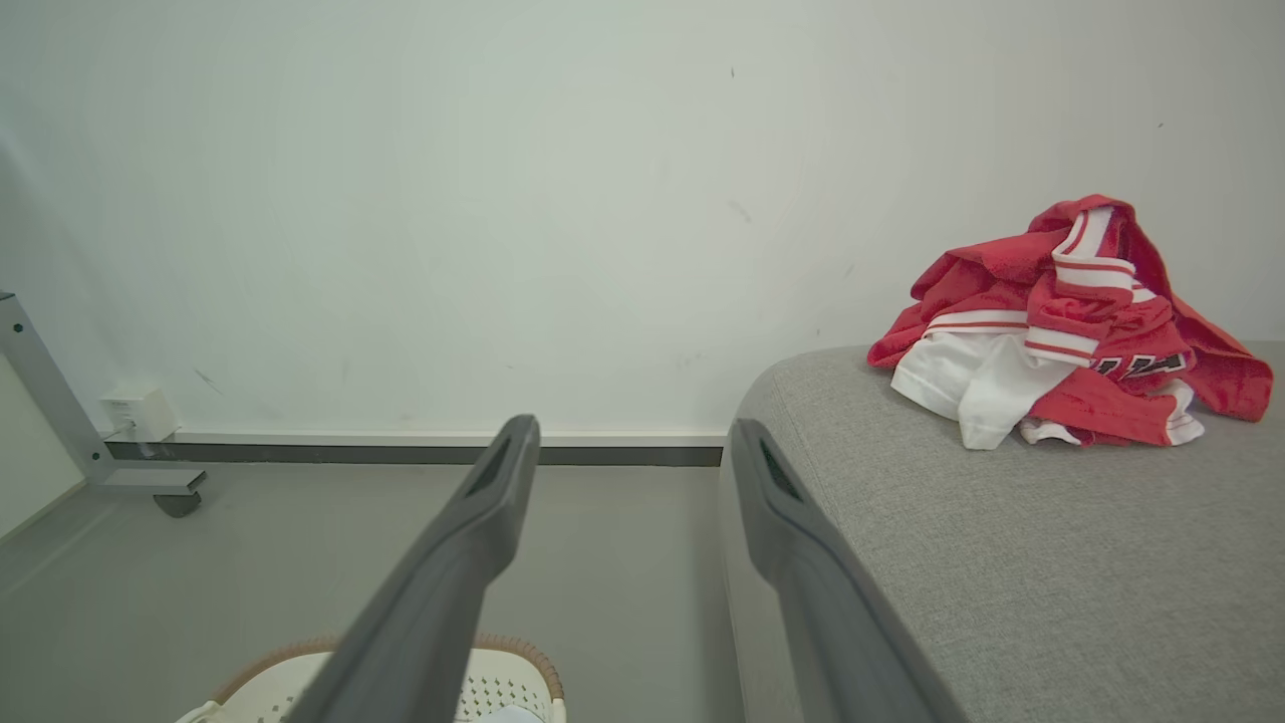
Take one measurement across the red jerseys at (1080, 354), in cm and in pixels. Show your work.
Real span ≈ 16.0 cm
Edges: (970, 448), (1168, 279)
Span in pixels = sqrt((1168 - 970)^2 + (448 - 279)^2) = 260 px
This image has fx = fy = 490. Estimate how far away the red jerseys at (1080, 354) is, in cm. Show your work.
Distance = focal length * real span / span in pixels = 490 * 16.0 / 260 = 30.2 cm
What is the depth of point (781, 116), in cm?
60.8
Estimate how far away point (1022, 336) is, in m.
0.302
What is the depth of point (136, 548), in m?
0.732
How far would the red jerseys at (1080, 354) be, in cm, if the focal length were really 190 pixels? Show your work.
Distance = focal length * real span / span in pixels = 190 * 16.0 / 260 = 11.7 cm
